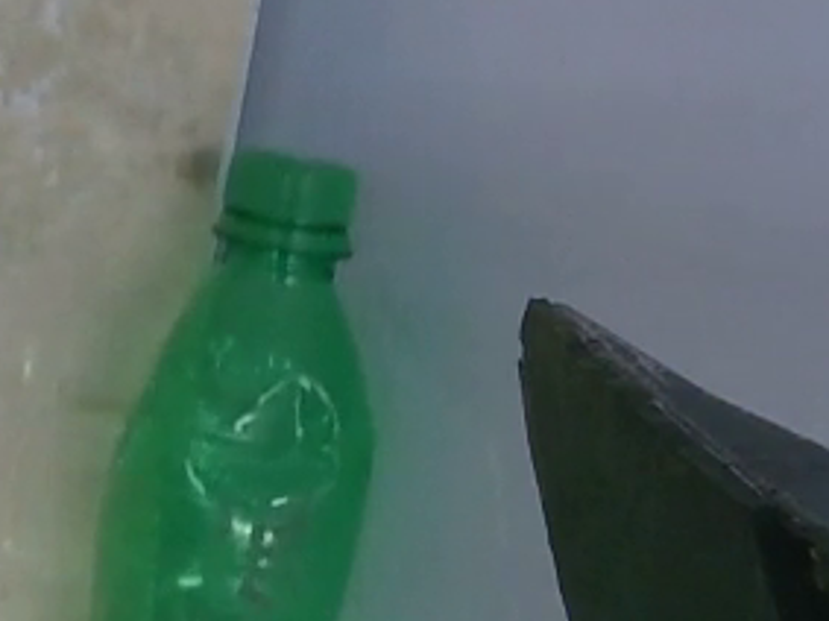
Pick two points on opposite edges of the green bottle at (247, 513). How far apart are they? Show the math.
Real span ≈ 6.1 cm
Edge pixels: (110, 486), (357, 535)
Apparent span = √((357 - 110)² + (535 - 486)²) = 252 px
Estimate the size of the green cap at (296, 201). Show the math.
Real span ≈ 2.9 cm
Edge pixels: (227, 189), (354, 212)
Apparent span = √((354 - 227)² + (212 - 189)²) = 129 px
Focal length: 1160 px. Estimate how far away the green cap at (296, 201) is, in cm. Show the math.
Distance = focal length · real span / apparent span = 1160 · 2.9 / 129 = 26.1 cm
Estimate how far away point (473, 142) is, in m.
0.255
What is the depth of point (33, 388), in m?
0.279
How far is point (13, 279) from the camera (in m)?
0.272
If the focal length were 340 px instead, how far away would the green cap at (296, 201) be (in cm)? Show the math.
Distance = focal length · real span / apparent span = 340 · 2.9 / 129 = 7.6 cm
